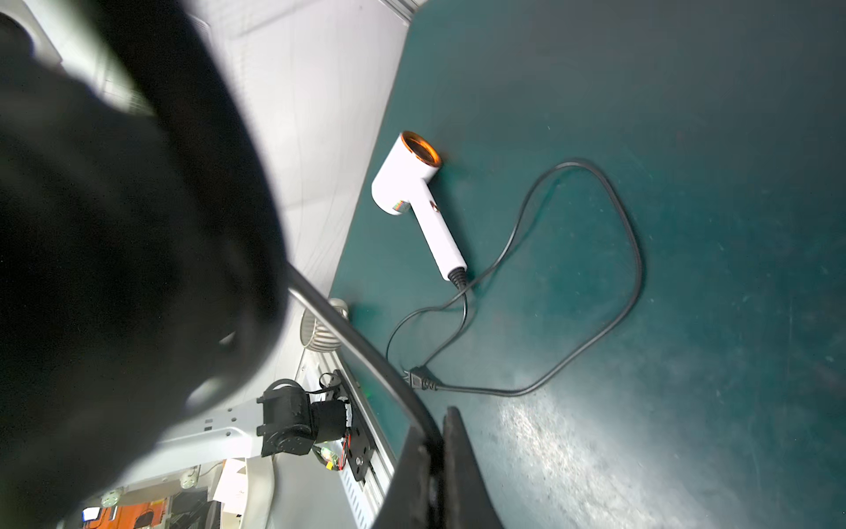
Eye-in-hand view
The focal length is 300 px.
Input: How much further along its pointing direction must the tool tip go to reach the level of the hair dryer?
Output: 40.1 centimeters
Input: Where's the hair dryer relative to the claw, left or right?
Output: left
